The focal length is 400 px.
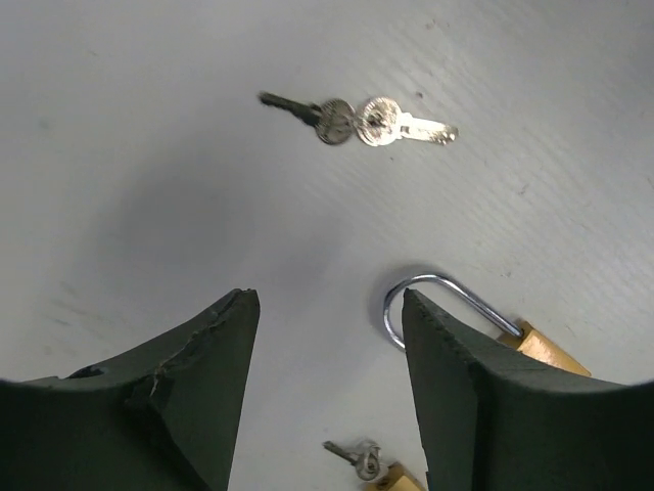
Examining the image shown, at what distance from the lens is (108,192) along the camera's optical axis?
18.8 centimetres

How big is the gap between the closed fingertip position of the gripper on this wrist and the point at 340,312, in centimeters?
6.1

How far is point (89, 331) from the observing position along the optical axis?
211 mm

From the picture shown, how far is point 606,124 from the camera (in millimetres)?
179

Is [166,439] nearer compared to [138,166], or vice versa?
[166,439]

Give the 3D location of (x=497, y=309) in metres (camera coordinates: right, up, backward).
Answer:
(0.088, -0.031, -0.207)

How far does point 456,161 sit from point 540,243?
61 mm

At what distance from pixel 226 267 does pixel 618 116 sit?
0.195 m

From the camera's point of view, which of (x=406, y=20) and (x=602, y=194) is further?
(x=602, y=194)

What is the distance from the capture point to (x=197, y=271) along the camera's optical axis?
0.658 ft

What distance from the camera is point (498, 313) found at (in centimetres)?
20.8

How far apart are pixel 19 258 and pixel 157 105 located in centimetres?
10.7

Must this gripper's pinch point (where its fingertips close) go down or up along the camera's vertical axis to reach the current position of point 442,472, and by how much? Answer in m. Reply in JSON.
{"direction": "down", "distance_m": 0.032}

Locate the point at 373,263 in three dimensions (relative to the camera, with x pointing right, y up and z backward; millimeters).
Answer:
(23, -7, -199)

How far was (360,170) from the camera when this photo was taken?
0.608 ft

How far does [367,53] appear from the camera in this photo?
17.0 centimetres

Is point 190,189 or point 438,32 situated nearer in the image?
point 438,32

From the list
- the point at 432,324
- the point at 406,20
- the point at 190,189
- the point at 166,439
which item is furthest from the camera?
the point at 190,189

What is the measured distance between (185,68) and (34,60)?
0.065 m

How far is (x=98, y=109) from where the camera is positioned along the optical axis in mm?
176

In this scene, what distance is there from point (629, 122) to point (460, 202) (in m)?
0.082

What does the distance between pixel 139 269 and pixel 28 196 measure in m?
0.061

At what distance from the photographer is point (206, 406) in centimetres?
8.7

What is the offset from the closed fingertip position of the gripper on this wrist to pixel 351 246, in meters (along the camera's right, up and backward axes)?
(0.011, 0.020, -0.047)

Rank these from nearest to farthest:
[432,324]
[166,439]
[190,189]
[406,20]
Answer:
1. [166,439]
2. [432,324]
3. [406,20]
4. [190,189]

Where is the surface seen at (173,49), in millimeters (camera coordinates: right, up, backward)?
(-66, 85, -169)

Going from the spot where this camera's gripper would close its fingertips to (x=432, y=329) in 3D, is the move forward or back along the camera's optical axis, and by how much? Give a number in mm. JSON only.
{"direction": "back", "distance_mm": 49}
